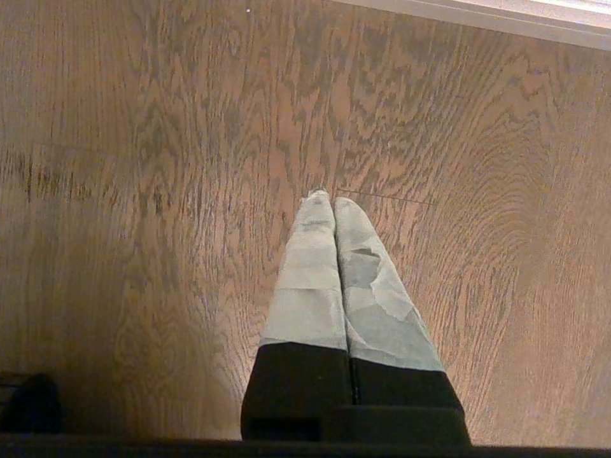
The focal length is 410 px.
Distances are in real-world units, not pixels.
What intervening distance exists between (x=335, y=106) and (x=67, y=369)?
523 mm

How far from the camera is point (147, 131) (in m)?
0.521

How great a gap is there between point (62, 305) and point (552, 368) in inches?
27.78

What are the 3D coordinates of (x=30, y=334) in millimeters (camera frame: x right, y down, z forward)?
(-384, 149, 557)

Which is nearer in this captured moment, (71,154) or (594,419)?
(71,154)

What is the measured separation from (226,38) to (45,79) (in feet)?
0.771

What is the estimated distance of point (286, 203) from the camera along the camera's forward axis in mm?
545

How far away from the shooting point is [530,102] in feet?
1.772

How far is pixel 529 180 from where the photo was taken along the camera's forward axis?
55.7cm

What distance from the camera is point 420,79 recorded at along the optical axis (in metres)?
0.528

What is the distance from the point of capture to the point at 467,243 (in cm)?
56.8

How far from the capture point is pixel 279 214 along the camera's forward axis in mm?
547

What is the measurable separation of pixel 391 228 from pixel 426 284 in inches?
3.70

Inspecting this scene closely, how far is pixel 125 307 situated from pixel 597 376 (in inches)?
27.13

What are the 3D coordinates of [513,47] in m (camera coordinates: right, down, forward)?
(0.265, -0.232, 0.527)

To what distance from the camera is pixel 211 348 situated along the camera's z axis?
574mm

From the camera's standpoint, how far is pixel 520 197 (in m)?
0.561

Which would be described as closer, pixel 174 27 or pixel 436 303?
pixel 174 27

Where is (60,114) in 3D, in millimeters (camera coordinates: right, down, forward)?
(-313, -146, 511)

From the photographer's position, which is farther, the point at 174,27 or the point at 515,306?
the point at 515,306

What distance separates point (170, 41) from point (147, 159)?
0.490 ft
